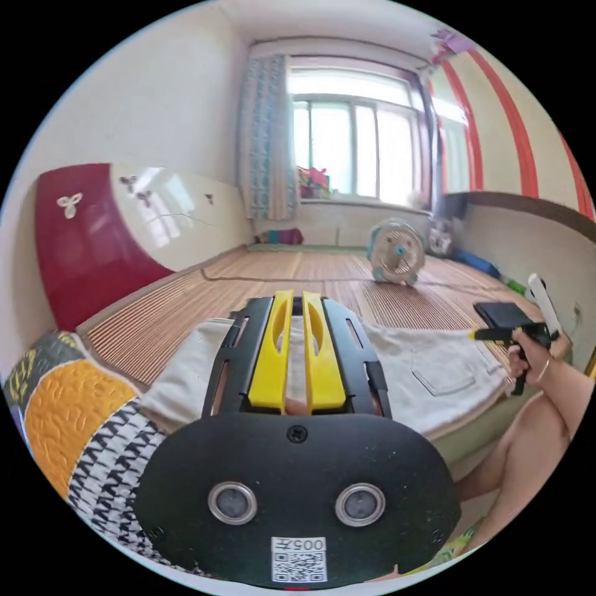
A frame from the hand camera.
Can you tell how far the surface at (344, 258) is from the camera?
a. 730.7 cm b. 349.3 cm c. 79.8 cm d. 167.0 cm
d
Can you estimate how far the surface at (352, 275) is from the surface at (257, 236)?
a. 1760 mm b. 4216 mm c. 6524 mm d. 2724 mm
a
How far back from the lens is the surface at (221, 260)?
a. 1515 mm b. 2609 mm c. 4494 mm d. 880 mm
a
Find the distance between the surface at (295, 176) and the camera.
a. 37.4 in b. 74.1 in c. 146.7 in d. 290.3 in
b
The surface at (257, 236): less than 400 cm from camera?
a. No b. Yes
b
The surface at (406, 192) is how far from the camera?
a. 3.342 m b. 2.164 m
b
